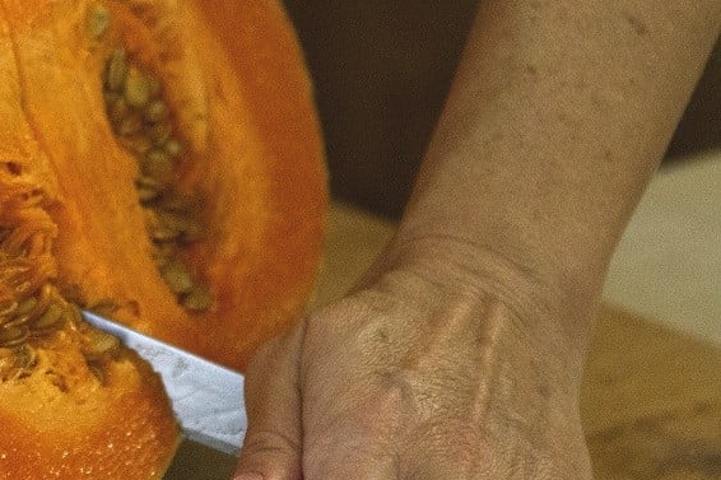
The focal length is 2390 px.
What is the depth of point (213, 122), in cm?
76.0
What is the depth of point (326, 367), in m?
0.646
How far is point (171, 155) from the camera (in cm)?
75.1
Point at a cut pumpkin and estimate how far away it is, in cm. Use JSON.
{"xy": [54, 164], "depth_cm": 69.9}
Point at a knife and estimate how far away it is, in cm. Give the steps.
Location: (190, 388)
Edge pixels: (84, 312), (243, 436)
Size in pixels = √((243 − 84)² + (436 − 312)²) = 202 px
Physical size ≈ 5.9 cm
Distance = focal length × physical size ÷ size in pixels = 2390 × 5.9 ÷ 202 = 69.8 cm
